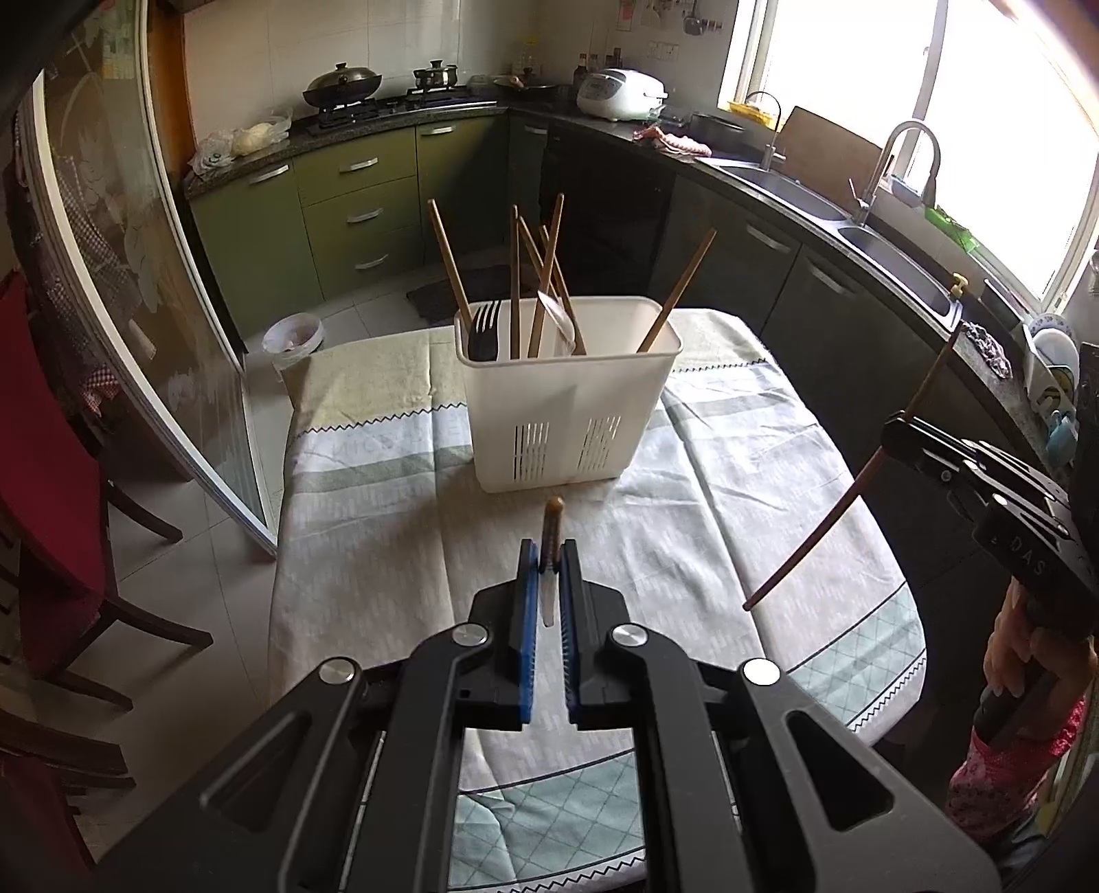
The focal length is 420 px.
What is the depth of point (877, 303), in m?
0.642
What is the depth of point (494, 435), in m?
0.297
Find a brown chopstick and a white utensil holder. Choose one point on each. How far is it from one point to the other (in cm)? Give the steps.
Brown chopstick: at (670, 305), depth ≈ 27.1 cm
White utensil holder: at (551, 420), depth ≈ 29.4 cm
Difference in the image plane ≈ 11.4 cm
Depth difference = 29.4 - 27.1 = 2.3 cm
Total distance = sqrt(difference in the image plane^2 + depth difference^2) = sqrt(11.4^2 + 2.3^2) = 11.6 cm
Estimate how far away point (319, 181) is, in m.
1.120
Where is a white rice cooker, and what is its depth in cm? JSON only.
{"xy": [616, 94], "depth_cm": 105.9}
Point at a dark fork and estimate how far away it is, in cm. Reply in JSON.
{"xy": [482, 348], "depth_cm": 28.3}
